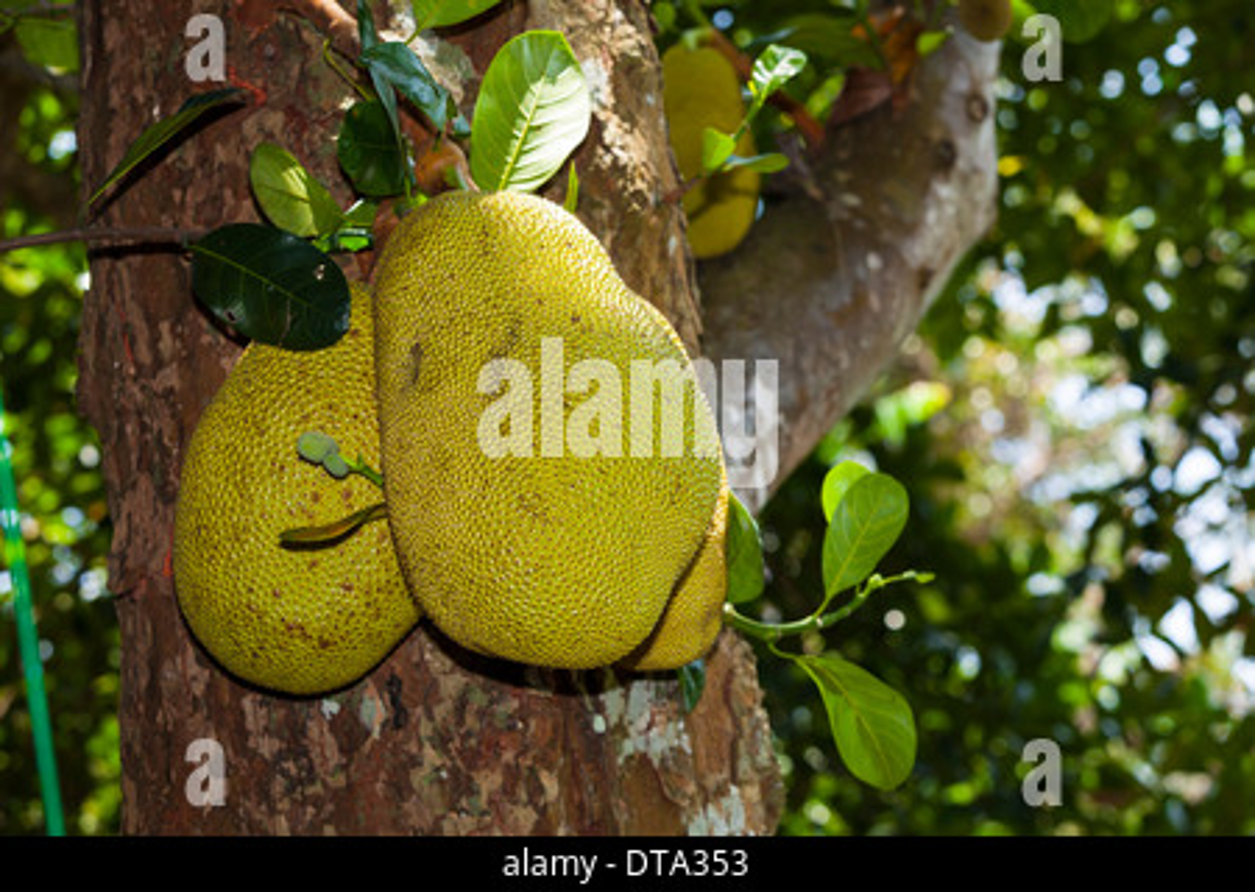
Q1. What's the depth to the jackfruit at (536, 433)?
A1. 1.35 m.

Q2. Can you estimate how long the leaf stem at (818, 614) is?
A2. 0.17 m.

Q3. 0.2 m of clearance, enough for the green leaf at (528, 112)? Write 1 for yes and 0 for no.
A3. 1

